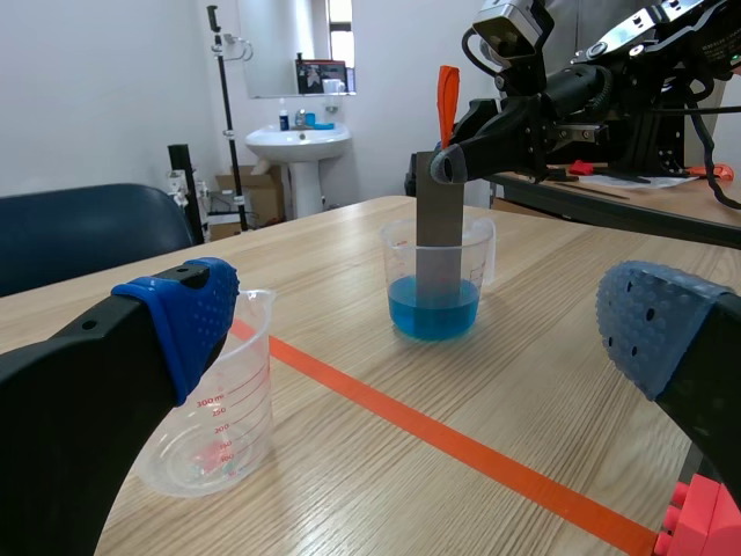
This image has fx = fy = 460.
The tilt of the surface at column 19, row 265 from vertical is 1 deg.
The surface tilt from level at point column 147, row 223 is 58 deg.
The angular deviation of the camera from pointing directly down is 68 deg.
